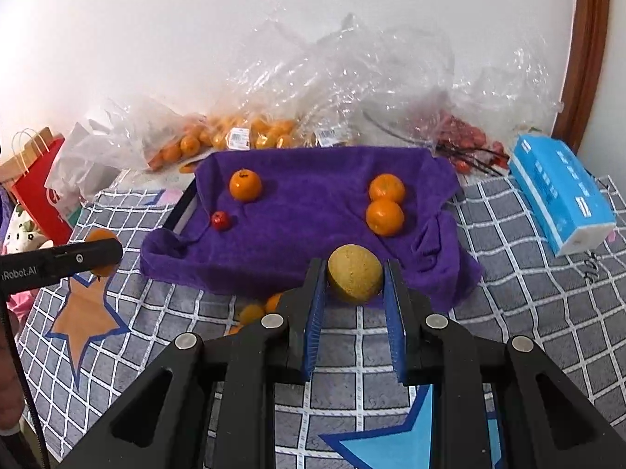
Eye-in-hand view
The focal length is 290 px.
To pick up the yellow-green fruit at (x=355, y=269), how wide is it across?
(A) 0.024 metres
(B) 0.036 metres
A
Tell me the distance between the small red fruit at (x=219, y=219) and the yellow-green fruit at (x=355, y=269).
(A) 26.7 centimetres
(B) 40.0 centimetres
A
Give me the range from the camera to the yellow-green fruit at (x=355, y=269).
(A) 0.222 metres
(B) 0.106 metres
B
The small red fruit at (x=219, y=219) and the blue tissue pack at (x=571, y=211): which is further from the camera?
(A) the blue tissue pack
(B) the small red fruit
B
